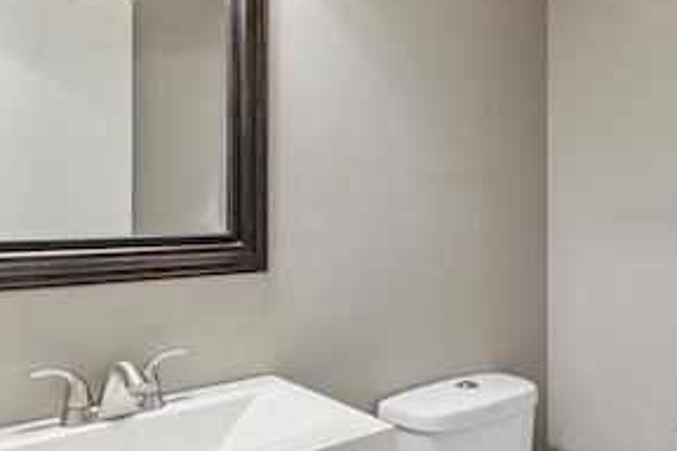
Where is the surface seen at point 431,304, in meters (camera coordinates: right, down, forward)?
(0.25, 0.20, 1.71)

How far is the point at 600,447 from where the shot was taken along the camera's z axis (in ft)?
5.83

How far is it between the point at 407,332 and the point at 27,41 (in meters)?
1.00

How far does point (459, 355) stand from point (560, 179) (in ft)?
1.98

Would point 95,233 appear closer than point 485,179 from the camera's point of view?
Yes

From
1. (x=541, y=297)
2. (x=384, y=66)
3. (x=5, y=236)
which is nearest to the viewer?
(x=5, y=236)

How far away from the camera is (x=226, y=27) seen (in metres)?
1.45

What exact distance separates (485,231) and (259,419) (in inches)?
32.0

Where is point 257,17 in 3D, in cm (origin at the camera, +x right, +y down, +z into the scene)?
(-16, -44, 145)

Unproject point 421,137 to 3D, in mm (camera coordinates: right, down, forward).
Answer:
(224, -228, 1682)

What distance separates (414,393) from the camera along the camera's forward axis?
1607 millimetres

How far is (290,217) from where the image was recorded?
59.9 inches

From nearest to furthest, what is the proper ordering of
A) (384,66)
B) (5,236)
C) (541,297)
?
(5,236) → (384,66) → (541,297)

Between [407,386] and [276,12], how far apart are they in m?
0.94

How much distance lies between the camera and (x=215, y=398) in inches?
53.5

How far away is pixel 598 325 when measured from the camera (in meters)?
1.78

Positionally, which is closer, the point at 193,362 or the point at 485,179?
the point at 193,362

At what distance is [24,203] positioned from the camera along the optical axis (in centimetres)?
129

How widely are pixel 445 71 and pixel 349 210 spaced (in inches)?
18.3

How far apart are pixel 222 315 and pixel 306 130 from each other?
0.44 meters

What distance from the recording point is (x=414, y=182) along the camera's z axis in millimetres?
1678

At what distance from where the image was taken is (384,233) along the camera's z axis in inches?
64.4

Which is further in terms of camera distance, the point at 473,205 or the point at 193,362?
the point at 473,205
